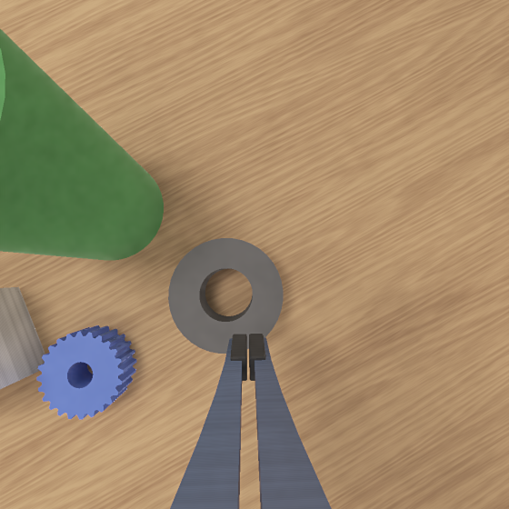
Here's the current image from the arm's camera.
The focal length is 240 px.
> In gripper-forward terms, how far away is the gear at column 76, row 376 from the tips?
Roughly 3.2 cm.
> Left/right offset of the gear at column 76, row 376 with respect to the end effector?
10.5 cm left.
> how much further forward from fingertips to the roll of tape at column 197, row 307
Roughly 3.7 cm.
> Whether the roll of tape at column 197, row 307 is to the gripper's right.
No.
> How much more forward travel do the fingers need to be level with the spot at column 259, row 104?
Roughly 10.2 cm.
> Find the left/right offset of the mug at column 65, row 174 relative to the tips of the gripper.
6.1 cm left.
